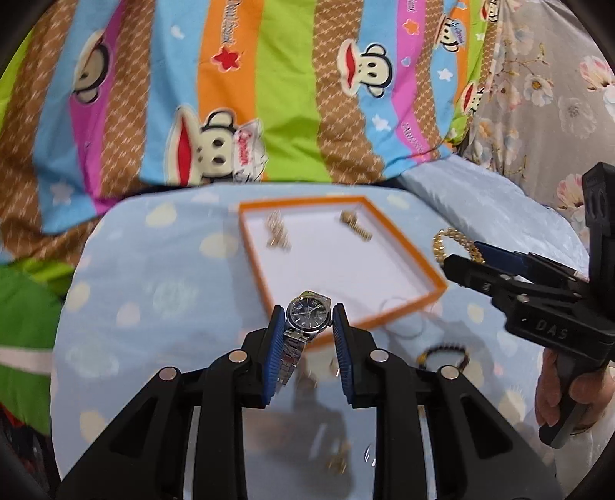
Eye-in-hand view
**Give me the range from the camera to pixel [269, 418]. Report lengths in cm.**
Around 14.6 cm.

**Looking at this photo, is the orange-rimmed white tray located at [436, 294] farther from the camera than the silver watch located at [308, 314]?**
Yes.

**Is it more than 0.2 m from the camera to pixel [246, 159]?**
Yes.

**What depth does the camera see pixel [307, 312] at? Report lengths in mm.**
Around 119 mm.

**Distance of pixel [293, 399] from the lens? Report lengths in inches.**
Around 6.4 in.

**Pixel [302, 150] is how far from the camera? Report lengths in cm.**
Around 50.5 cm.

